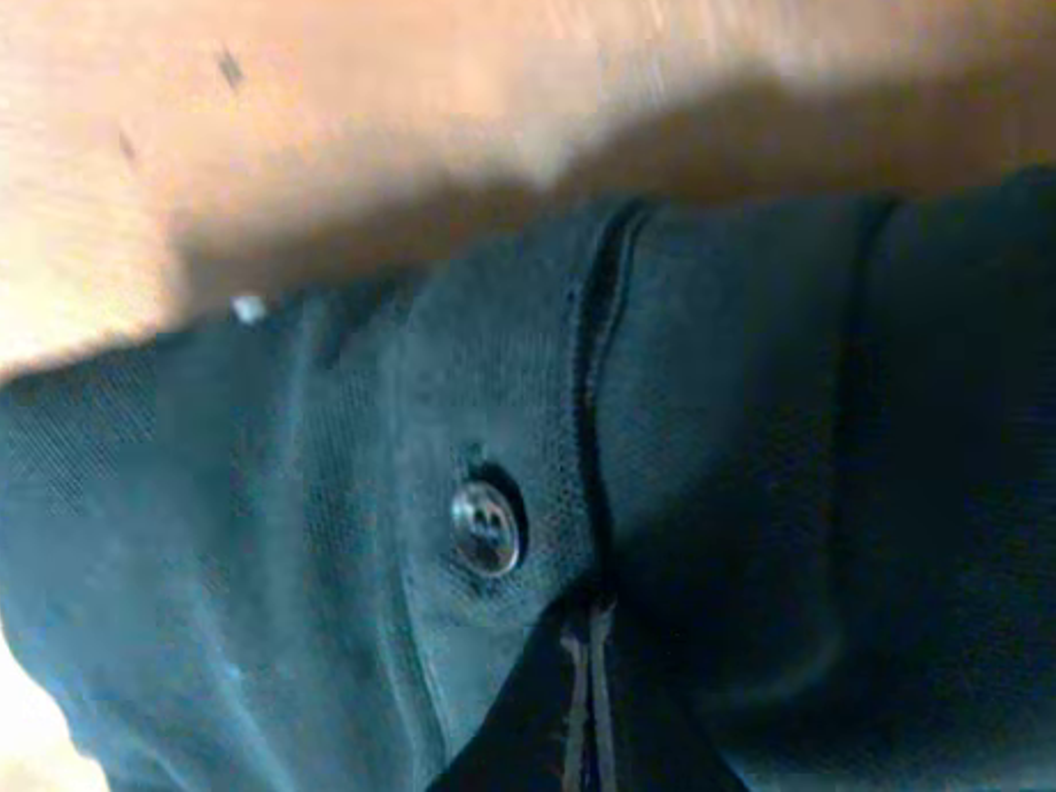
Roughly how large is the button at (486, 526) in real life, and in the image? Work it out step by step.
Real size ≈ 1.3 cm
Edge pixels: (478, 479), (495, 576)
Size in pixels = √((495 - 478)² + (576 - 479)²) = 98 px
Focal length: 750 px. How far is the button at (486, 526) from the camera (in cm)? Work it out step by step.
Depth = focal length × real size / size in pixels = 750 × 1.3 / 98 = 9.9 cm
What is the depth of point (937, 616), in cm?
8.6
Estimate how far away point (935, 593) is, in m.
0.086
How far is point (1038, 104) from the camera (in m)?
0.093
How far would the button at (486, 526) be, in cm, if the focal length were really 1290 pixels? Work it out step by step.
Depth = focal length × real size / size in pixels = 1290 × 1.3 / 98 = 17.1 cm
